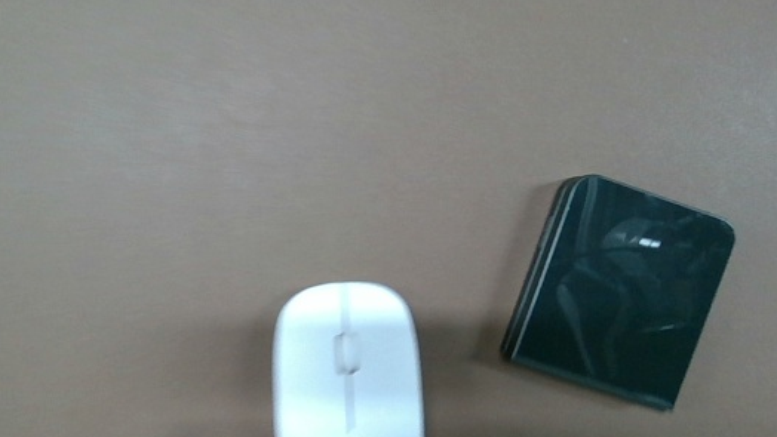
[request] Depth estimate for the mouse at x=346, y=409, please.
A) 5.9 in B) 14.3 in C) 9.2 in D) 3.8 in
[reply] C
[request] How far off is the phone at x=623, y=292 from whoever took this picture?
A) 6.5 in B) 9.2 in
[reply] B
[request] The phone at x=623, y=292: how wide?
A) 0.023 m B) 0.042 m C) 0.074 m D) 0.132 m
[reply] C
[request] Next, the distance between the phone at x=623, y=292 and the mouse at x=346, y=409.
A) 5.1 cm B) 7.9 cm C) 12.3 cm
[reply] C
